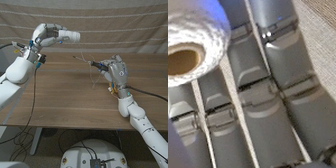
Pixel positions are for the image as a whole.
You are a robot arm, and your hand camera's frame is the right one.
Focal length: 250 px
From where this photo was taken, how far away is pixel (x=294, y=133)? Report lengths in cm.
Somewhere near 11.3 cm.
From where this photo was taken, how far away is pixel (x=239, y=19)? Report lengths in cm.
Somewhere near 13.1 cm.
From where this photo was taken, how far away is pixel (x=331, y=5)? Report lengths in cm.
Somewhere near 51.5 cm.
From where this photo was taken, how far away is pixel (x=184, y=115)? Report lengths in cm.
Somewhere near 13.1 cm.
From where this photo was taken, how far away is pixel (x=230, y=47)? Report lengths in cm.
Somewhere near 12.9 cm.
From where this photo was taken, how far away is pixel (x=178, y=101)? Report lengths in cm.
Somewhere near 13.4 cm.
